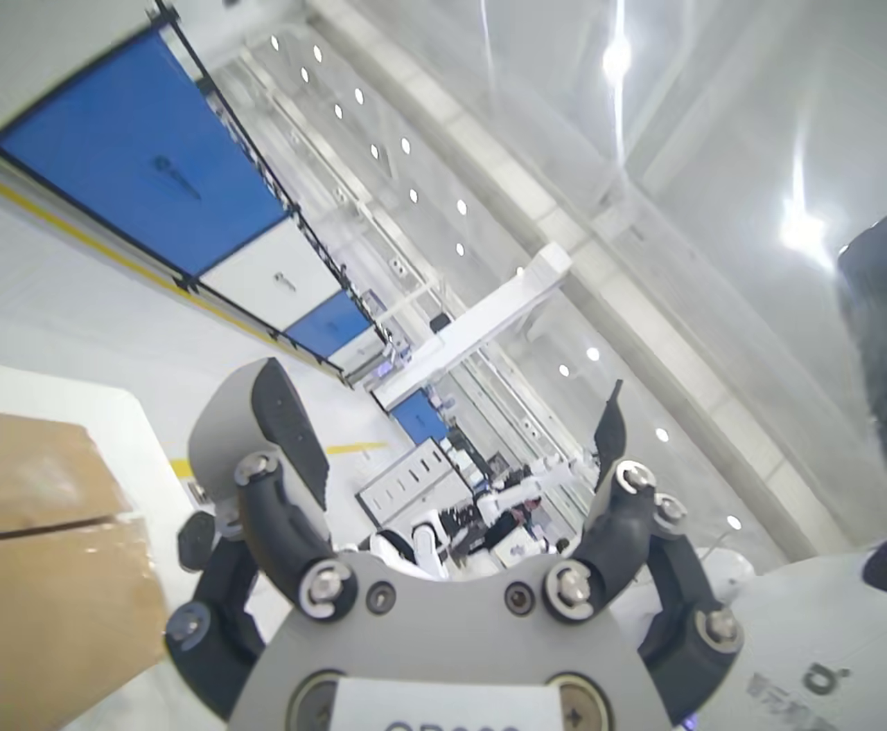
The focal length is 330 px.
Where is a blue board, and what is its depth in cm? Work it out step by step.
Position in the image: (334, 323)
Endpoints: (303, 346), (356, 307)
Size in the image = sqrt((356 - 303)^2 + (346 - 307)^2) = 66 px
Actual size: about 91.9 cm
Distance from the camera = focal length * actual size / size in the image = 330 * 91.9 / 66 = 459.5 cm
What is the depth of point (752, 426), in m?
4.817
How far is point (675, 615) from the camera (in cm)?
6.6
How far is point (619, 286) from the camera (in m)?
5.062
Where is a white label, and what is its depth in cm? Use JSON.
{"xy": [364, 704], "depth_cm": 4.5}
